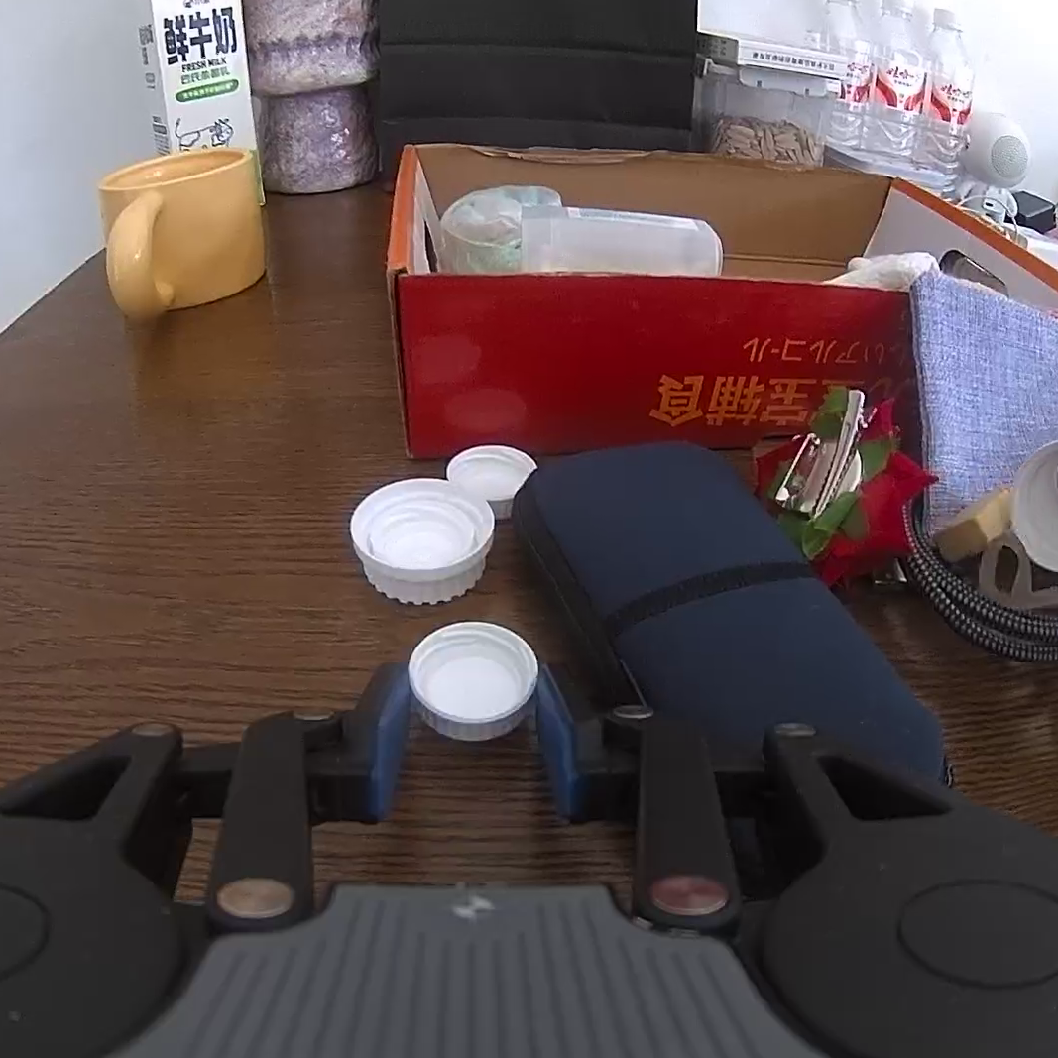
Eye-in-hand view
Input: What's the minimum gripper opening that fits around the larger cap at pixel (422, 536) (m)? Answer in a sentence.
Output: Measured across, the larger cap at pixel (422, 536) comes to 0.042 meters.
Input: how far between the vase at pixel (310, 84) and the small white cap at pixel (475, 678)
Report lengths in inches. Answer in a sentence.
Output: The small white cap at pixel (475, 678) lies at a distance from the vase at pixel (310, 84) of about 21.1 inches.
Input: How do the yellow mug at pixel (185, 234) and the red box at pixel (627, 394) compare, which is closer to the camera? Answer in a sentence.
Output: Of the yellow mug at pixel (185, 234) and the red box at pixel (627, 394), the one in front from the camera's view is the red box.
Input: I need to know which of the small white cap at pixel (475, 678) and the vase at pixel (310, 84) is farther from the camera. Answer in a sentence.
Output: Out of the small white cap at pixel (475, 678) and the vase at pixel (310, 84), the one further from the camera is the vase.
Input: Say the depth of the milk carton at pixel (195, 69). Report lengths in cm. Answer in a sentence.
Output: The milk carton at pixel (195, 69) is at a depth of 47.2 centimeters.
